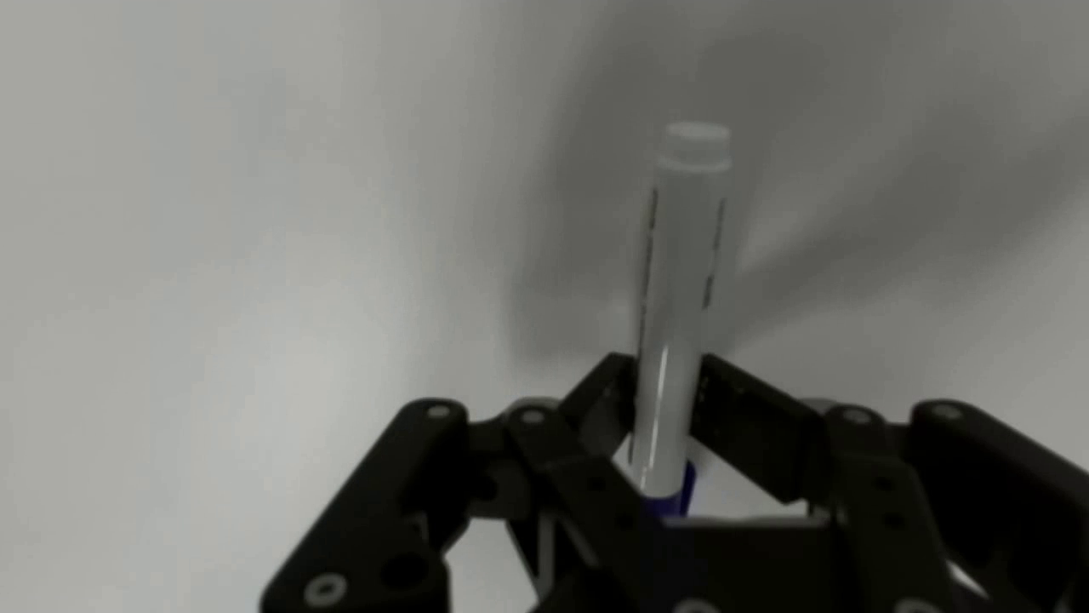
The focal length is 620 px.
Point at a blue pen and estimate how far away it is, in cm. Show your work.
Pixel: (675, 316)
Edge pixels: (640, 315), (704, 320)
Apparent span = √((704 − 640)² + (320 − 315)²) = 64 px
True span ≈ 1.5 cm
Distance = focal length × true span / apparent span = 620 × 1.5 / 64 = 14.5 cm
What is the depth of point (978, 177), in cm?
15.6
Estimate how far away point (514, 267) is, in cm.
17.0
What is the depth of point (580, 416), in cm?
12.9
